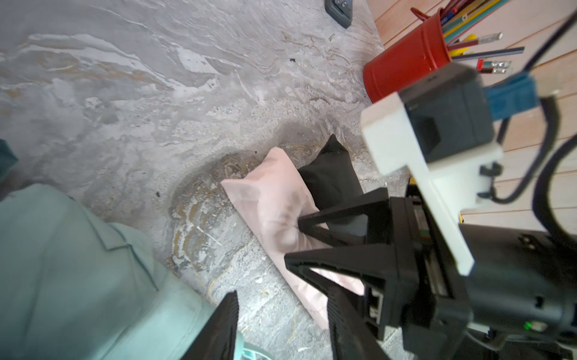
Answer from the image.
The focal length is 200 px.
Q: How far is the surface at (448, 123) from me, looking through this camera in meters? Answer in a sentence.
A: The camera sees the surface at (448, 123) at a depth of 0.082m.
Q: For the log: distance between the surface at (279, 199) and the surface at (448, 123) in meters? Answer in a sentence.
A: The distance of the surface at (279, 199) from the surface at (448, 123) is about 0.121m.
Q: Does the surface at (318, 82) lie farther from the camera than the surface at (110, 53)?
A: yes
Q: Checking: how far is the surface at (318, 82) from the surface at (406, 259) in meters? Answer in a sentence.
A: The distance of the surface at (318, 82) from the surface at (406, 259) is about 0.247m.
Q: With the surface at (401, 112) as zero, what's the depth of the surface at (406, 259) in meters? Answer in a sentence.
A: The range offset of the surface at (406, 259) beyond the surface at (401, 112) is 0.025m.
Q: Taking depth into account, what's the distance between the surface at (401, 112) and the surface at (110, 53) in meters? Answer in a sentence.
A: From the surface at (401, 112) to the surface at (110, 53) it is 0.202m.
